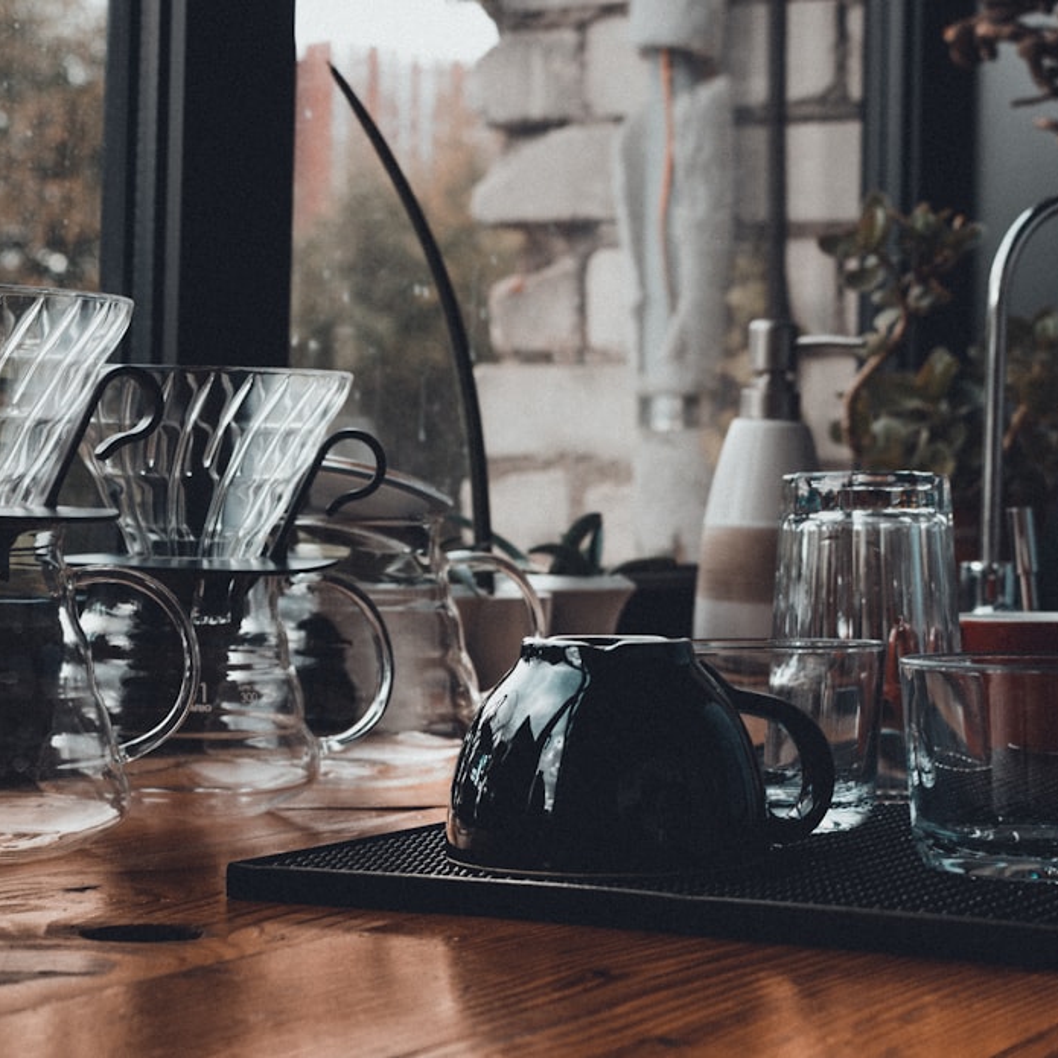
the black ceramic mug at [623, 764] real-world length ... 11.6 cm
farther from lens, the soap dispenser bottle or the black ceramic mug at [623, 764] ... the soap dispenser bottle
